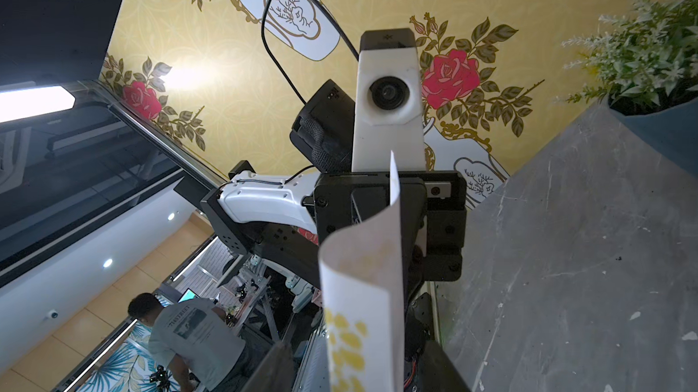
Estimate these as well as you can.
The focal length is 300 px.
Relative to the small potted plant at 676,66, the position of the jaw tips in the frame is lower.
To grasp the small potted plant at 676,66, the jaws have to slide right.
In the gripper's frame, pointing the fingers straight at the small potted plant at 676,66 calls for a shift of 10.2 in to the right and 2.4 in up.
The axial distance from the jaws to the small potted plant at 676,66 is 7.7 in.
